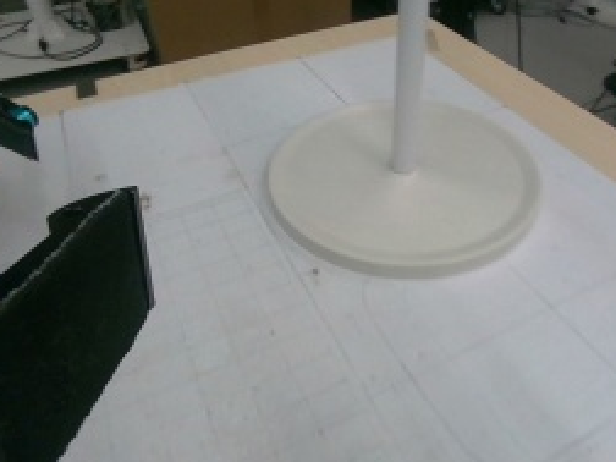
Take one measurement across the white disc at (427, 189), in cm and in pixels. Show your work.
Actual size ≈ 19.8 cm
Opposite edges: (270, 189), (539, 189)
Size in pixels = 539 − 270 = 269 px
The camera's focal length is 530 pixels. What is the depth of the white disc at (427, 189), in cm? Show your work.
Depth = focal length × actual size / size in pixels = 530 × 19.8 / 269 = 39.0 cm
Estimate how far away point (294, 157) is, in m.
0.429
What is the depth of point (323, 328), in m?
0.311
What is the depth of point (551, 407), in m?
0.269
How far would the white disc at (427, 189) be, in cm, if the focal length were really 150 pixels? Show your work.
Depth = focal length × actual size / size in pixels = 150 × 19.8 / 269 = 11.0 cm
